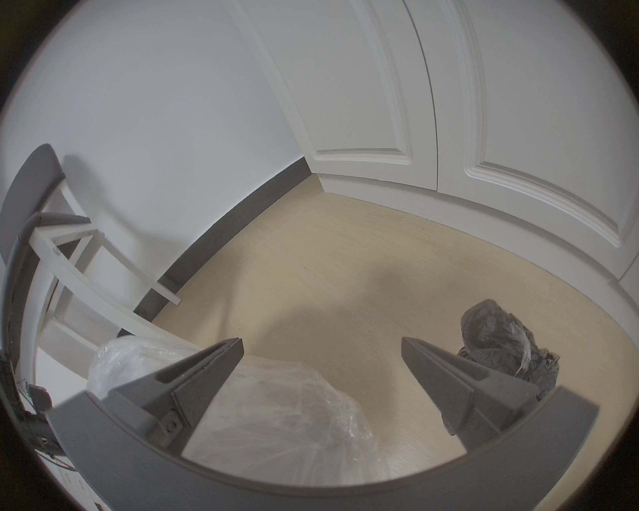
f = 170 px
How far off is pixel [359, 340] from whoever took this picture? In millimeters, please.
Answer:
about 253 millimeters
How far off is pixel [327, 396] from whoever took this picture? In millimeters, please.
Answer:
about 209 millimeters
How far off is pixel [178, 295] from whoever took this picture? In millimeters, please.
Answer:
about 562 millimeters
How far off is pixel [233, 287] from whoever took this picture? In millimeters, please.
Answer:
about 457 millimeters
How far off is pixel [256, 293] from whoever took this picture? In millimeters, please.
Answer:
about 410 millimeters
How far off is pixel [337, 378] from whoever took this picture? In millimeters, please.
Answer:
about 226 millimeters
